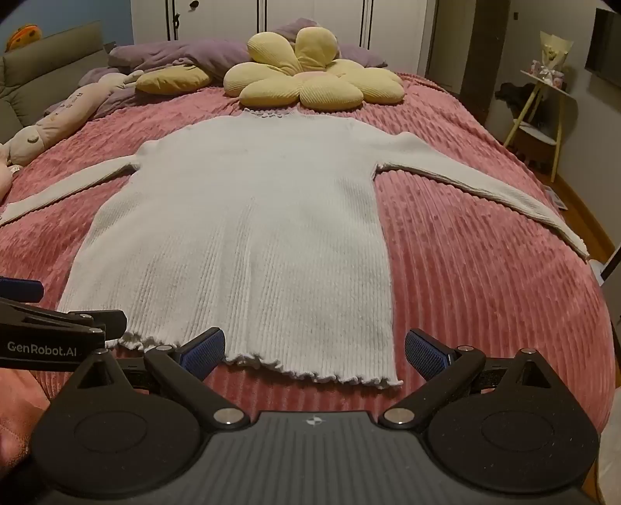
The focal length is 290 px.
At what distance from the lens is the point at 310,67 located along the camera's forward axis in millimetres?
781

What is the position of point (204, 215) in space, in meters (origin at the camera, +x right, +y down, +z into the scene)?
(-0.131, -0.057, 0.323)

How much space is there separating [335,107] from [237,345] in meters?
0.579

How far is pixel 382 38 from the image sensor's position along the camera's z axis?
5.483 feet

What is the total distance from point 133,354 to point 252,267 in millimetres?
142

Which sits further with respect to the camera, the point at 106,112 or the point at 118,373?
the point at 106,112

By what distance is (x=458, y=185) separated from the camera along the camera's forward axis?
382mm

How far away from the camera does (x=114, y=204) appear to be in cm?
32.0

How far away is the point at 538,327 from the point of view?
0.232 meters

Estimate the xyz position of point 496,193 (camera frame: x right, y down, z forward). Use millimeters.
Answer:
(276, -105, 368)

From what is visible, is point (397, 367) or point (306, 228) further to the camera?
point (306, 228)

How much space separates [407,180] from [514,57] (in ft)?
9.832

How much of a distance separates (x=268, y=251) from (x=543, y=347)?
0.304 m

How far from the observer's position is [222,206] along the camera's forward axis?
0.335m

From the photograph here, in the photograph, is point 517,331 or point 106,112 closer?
point 517,331

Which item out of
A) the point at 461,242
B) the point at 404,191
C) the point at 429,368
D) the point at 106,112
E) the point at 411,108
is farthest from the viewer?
the point at 106,112

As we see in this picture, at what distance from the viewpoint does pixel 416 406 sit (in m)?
0.059

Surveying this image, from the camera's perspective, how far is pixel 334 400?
20.1 cm

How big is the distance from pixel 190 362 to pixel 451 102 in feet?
3.320

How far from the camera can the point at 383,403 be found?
0.649ft

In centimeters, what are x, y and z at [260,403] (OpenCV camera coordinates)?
(-4.1, 10.6, 19.8)

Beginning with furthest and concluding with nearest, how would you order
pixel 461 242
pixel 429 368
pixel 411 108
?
pixel 411 108, pixel 461 242, pixel 429 368

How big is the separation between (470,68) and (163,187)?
13.420ft
